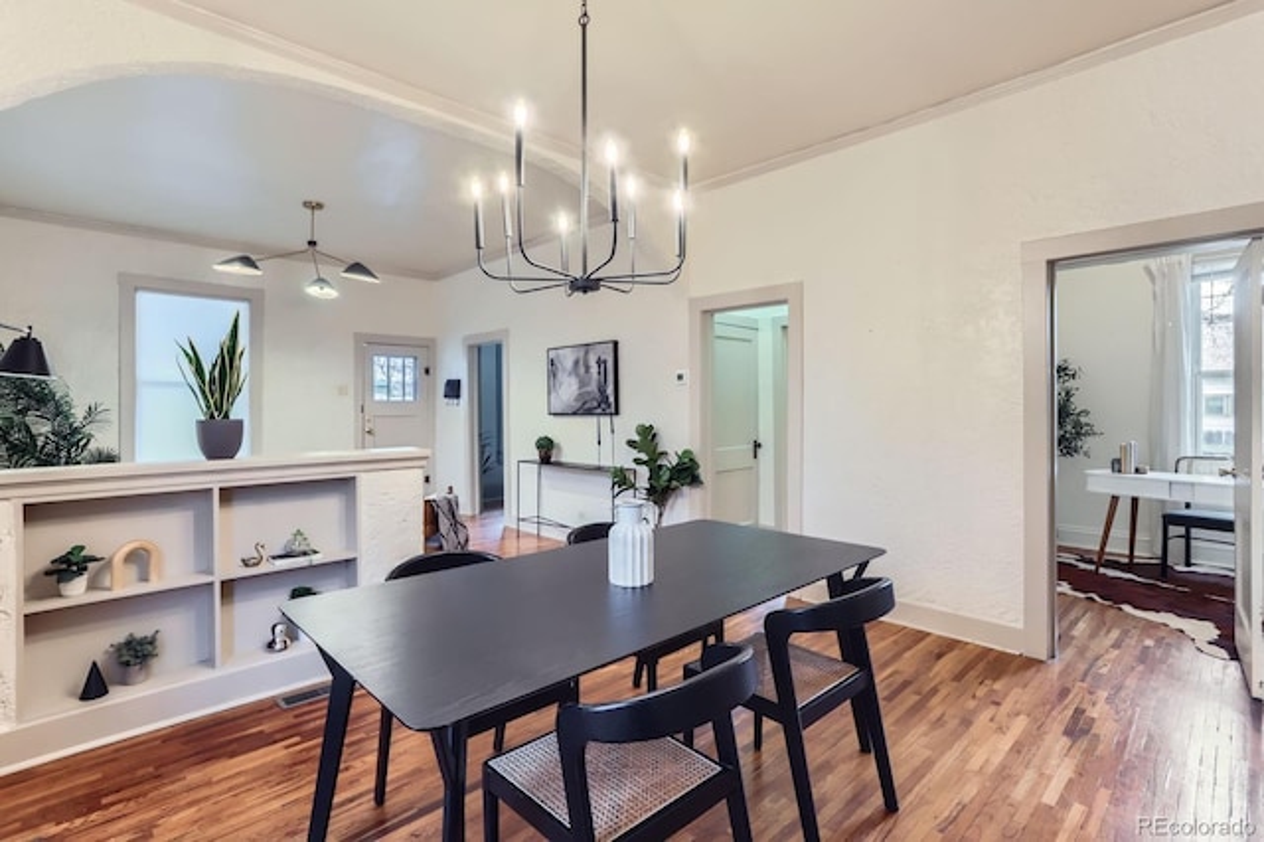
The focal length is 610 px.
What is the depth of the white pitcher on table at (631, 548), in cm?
173.9
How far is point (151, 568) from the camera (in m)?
2.354
